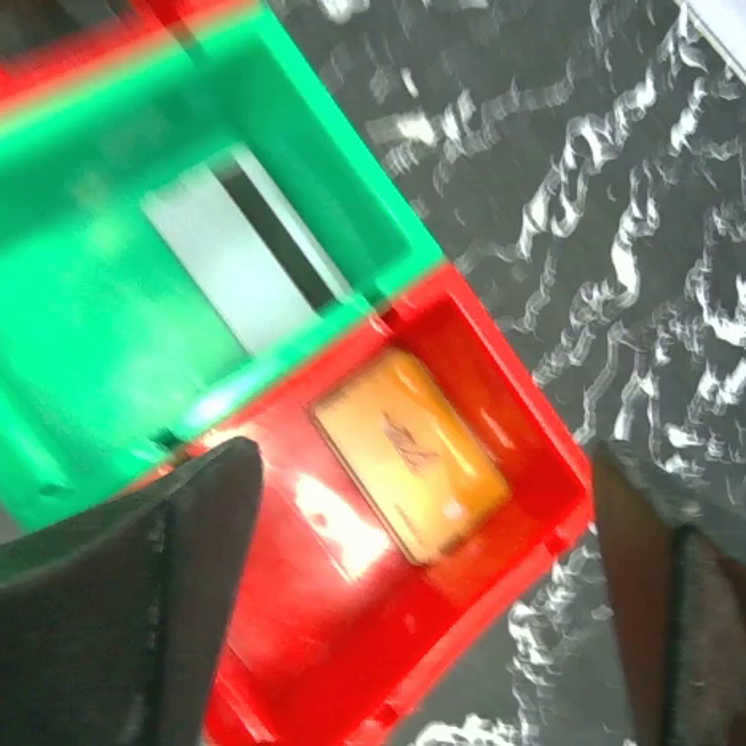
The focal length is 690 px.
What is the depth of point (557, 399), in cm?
36.9
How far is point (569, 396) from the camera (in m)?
0.37
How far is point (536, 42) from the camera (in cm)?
39.1
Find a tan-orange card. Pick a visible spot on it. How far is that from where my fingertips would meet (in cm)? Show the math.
Where the fingertips would meet: at (420, 452), depth ≈ 14.9 cm
Tan-orange card: at (407, 447), depth ≈ 32.7 cm
Forward = object depth − fingertip depth = 32.7 − 14.9 = 17.8 cm
Right of the fingertips ≈ -1.6 cm
Down from the fingertips ≈ 1.8 cm
Straight-line distance = √(forward² + right² + down²) = √(17.8² + (-1.6)² + 1.8²) = 18.0 cm
